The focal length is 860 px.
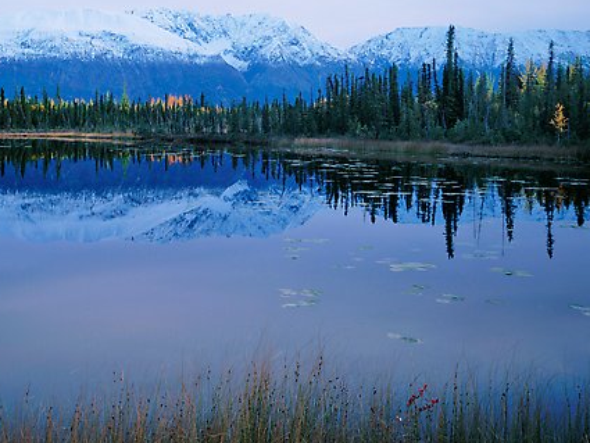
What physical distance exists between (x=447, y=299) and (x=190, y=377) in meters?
7.20

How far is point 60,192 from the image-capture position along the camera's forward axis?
42087mm

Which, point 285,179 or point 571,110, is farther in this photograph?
point 571,110

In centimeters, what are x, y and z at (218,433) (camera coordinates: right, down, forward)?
(-73, 204, 820)

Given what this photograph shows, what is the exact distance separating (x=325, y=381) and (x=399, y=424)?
1.88 metres

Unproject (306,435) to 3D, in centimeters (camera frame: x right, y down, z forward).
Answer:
(10, 211, 856)

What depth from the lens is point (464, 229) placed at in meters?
27.8

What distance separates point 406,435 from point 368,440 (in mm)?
377

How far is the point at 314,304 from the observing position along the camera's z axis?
16.5 meters

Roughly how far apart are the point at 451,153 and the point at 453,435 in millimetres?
69649

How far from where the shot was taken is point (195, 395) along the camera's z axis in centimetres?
1018

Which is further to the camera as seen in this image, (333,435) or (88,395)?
(88,395)

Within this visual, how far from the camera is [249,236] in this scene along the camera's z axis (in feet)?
88.7

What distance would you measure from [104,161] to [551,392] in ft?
205

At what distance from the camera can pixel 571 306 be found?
17.1 meters

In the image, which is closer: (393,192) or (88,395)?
(88,395)

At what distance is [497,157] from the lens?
71.0 m

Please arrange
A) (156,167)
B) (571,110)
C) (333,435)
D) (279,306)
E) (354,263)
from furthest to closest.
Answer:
1. (571,110)
2. (156,167)
3. (354,263)
4. (279,306)
5. (333,435)

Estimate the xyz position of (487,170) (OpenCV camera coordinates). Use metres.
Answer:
(11.79, -3.17, 55.37)

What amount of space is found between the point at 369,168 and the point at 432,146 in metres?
20.8

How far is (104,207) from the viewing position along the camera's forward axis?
35.5m

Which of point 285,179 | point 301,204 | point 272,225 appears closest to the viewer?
point 272,225

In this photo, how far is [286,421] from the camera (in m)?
8.96
